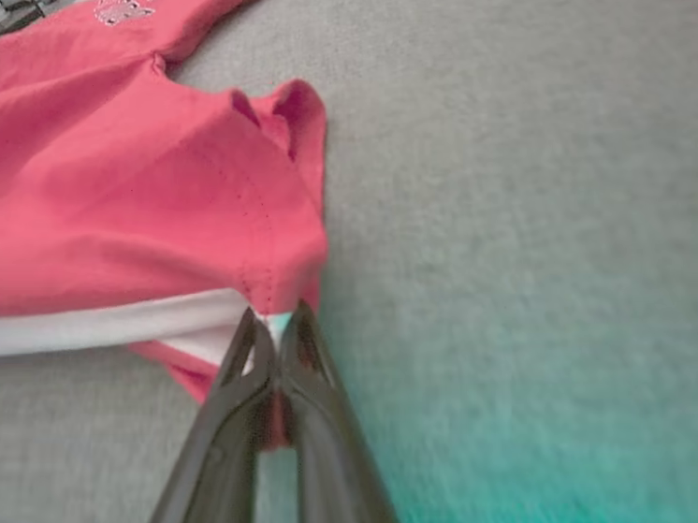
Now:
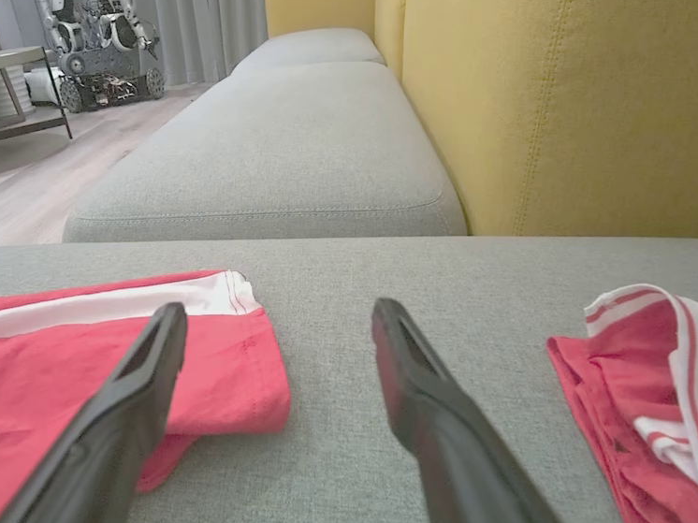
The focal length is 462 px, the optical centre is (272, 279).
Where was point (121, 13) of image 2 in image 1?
out of view
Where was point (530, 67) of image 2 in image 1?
out of view
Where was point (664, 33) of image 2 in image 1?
out of view
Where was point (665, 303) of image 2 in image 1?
out of view
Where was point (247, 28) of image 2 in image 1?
out of view
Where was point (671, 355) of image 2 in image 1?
out of view
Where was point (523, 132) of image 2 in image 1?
out of view
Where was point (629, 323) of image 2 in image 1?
out of view
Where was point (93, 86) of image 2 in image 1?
out of view
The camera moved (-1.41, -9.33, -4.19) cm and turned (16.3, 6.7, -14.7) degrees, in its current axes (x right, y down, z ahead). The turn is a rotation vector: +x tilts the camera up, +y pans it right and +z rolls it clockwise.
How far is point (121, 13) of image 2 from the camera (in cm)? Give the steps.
Match in image 1: out of view, so can't triangulate
Estimated depth ≈ 308.4 cm
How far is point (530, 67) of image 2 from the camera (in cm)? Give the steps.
Match in image 1: out of view, so can't triangulate
Estimated depth ≈ 44.3 cm
